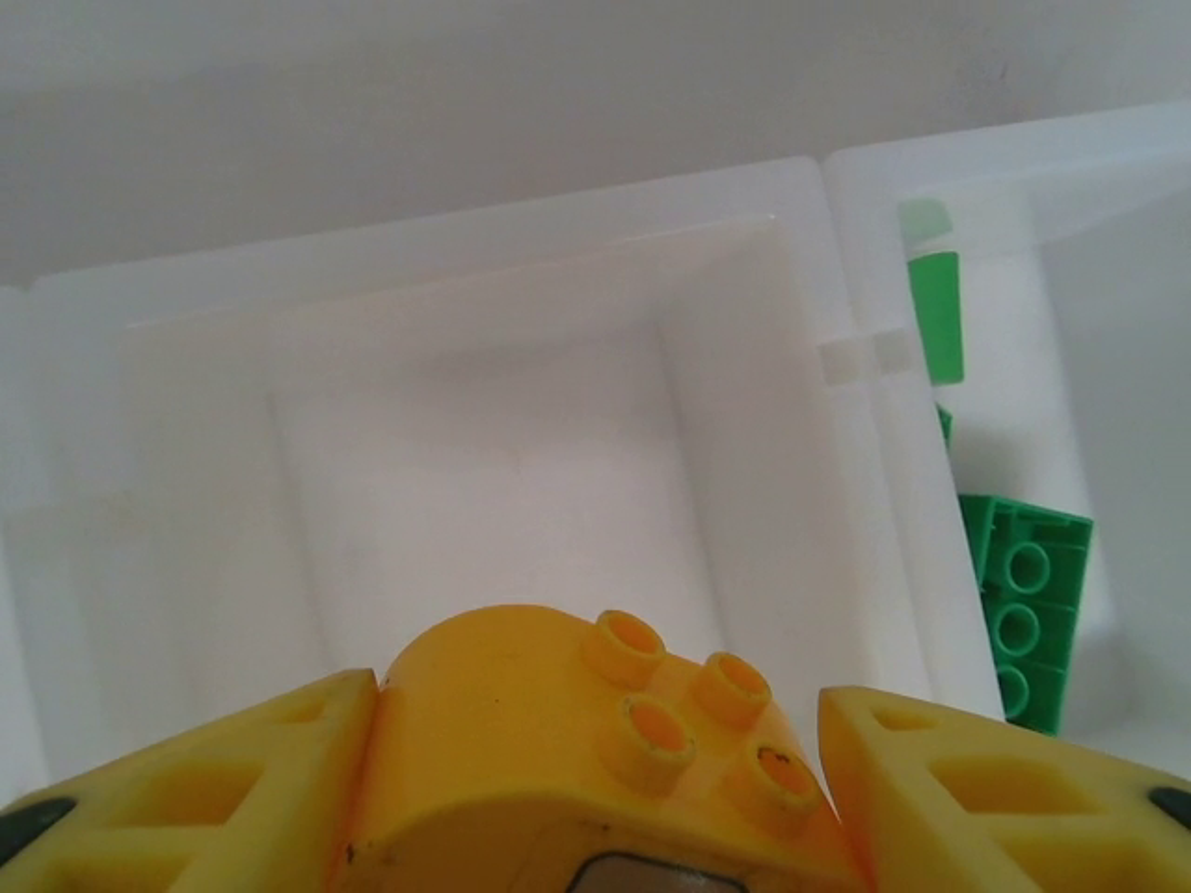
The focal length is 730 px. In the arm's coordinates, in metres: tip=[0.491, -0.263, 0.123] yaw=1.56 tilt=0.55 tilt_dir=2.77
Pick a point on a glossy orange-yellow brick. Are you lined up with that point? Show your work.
Glossy orange-yellow brick: at (521, 707)
Going straight down, the gripper lands at: (608, 718)
Gap right in the picture ≈ -0.013 m
Gap up in the picture ≈ 0.007 m
Picture right, in the arm's axes = (cos(yaw), sin(yaw)) = (cos(1.56), sin(1.56)) = (0.011, 1.000)
Picture up, in the arm's axes = (-sin(yaw), cos(yaw)) = (-1.000, 0.011)
Move = gap right × picture right + gap up × picture up = -0.013 × (0.011, 1.000) + 0.007 × (-1.000, 0.011) = (-0.007, -0.013) m
New position = tip + move = (0.491, -0.263) + (-0.007, -0.013) = (0.484, -0.276) m
Length of the move = √((-0.007)² + (-0.013)²) = 0.015 m
Lined up (within 0.02 m)? 0.015 < 0.02, so yes
